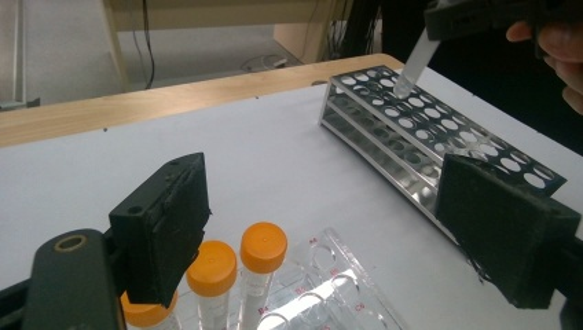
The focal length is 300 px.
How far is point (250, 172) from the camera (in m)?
0.329
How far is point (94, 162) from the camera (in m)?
0.306
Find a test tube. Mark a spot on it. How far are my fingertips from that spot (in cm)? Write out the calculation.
Where the fingertips would meet: at (317, 170), depth ≈ 11.2 cm
Test tube: at (211, 272), depth ≈ 11.8 cm
Ahead = object depth - fingertip depth = 11.8 - 11.2 = 0.6 cm
Right of the fingertips ≈ -4.2 cm
Down from the fingertips ≈ 4.1 cm
Total distance = √(ahead² + right² + down²) = √(0.6² + (-4.2)² + 4.1²) = 5.9 cm
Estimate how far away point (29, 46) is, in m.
1.784
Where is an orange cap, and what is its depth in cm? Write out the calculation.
Position in the image: (264, 242)
Opposite edges: (264, 223), (264, 272)
Apparent size = 272 - 223 = 49 px
Physical size ≈ 2.2 cm
Depth = focal length · physical size / apparent size = 300 · 2.2 / 49 = 13.5 cm
